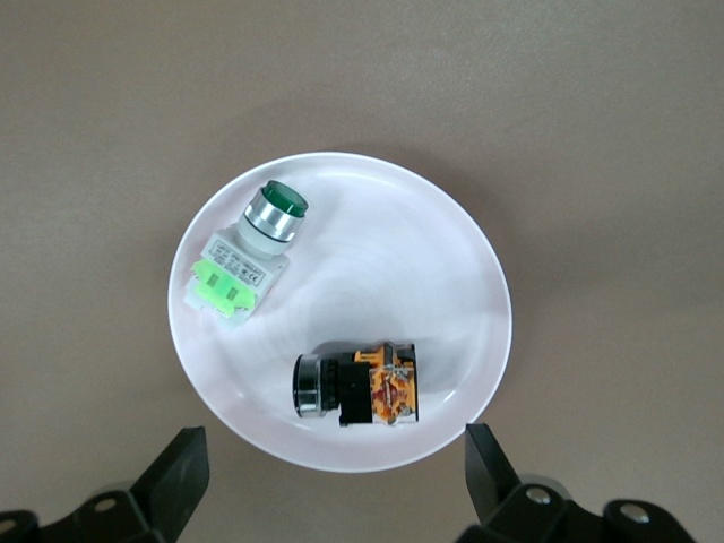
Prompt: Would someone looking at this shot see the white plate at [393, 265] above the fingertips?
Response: yes

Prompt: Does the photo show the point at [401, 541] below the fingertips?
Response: yes

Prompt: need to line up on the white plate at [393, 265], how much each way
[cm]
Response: right 2.7 cm / up 5.5 cm

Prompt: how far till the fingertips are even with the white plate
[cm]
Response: roughly 7.9 cm

